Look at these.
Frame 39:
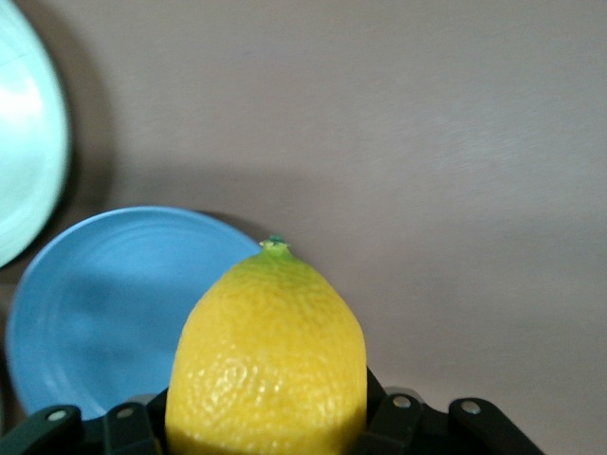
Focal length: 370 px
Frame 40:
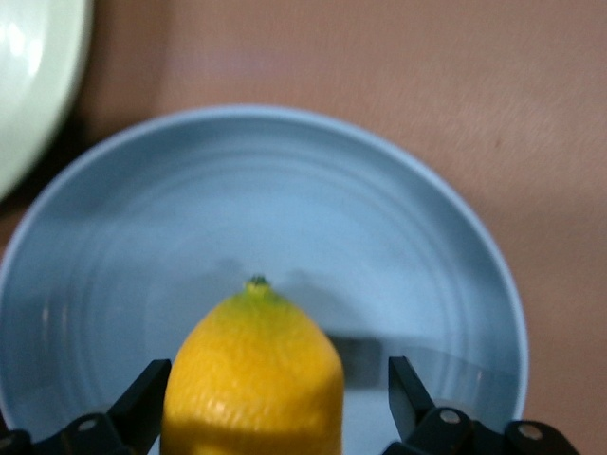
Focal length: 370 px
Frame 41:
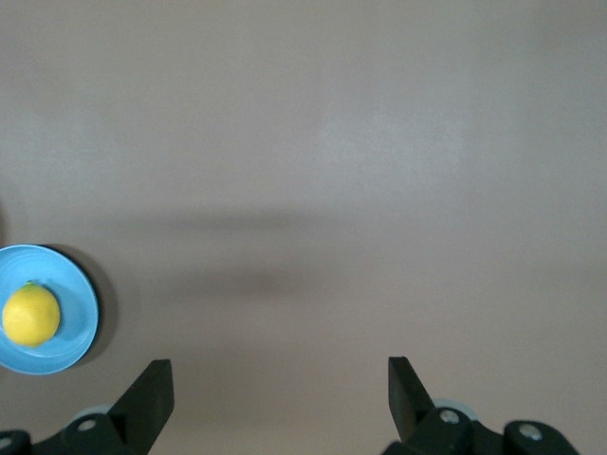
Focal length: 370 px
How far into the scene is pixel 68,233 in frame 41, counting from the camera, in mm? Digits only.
547
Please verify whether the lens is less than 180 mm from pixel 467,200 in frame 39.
No
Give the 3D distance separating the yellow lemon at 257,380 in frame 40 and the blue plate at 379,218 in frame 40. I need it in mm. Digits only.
69
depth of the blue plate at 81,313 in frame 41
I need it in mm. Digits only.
554
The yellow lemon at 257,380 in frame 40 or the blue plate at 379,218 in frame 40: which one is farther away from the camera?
blue plate
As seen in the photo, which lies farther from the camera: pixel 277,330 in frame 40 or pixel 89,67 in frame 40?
pixel 89,67 in frame 40
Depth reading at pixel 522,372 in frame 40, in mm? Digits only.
133
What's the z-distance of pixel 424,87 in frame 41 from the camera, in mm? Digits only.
495
